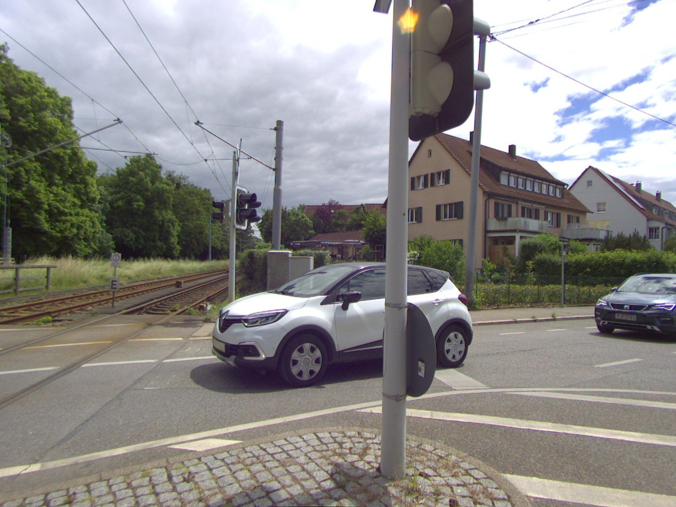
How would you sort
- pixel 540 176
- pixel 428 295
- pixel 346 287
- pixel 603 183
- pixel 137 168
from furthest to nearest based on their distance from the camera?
pixel 137 168 → pixel 603 183 → pixel 540 176 → pixel 428 295 → pixel 346 287

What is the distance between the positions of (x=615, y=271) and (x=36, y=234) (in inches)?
1542

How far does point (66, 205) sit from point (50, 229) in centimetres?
238

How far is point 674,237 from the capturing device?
118ft

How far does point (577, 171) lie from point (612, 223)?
7.23 meters

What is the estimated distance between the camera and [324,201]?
63.3 m

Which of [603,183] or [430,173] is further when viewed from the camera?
[603,183]

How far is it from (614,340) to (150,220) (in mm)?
69213

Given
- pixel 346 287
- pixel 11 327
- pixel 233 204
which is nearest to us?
pixel 346 287

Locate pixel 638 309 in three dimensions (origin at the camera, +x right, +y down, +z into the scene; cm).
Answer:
(734, 131, 1056)

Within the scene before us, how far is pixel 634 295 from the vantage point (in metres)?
10.7

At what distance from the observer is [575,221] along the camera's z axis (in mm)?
38622

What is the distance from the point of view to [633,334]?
9.96 meters

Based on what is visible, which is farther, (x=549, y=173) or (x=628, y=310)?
(x=549, y=173)

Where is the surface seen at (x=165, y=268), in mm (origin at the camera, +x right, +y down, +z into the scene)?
(-14159, 1177, 33506)

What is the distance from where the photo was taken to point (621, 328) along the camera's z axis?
1128cm

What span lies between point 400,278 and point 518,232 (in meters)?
34.7

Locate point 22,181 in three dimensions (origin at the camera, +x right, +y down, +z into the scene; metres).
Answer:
(-22.70, -4.97, 28.85)

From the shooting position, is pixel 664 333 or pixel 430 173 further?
pixel 430 173

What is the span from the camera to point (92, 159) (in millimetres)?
35085

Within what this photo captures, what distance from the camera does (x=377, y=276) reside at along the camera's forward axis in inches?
106

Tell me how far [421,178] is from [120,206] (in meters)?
51.5

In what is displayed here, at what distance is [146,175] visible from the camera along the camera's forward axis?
66.4 metres
